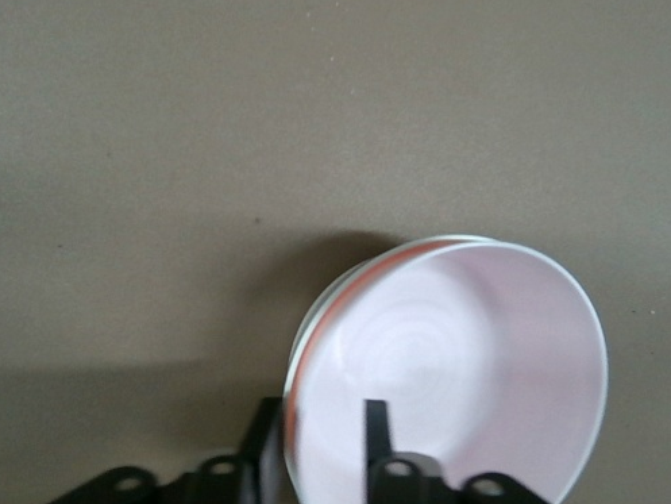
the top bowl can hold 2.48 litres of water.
Am I right that the white bowl at [326, 307] is closer to the camera than the spot at pixel [559, 191], or not? Return JSON.

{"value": true}

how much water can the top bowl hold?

it can hold 2.48 litres of water.

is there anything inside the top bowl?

no, the top bowl looks empty.

please estimate depth for the pink bowl at [461, 356]
I need it in cm. No need to be exact. Return JSON.

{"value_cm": 21}

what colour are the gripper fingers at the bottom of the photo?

the gripper fingers are black.

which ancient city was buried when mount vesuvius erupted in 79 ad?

pompeii was buried by that eruption, along with nearby towns like herculaneum.

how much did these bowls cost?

i can't tell what they cost from a photo.

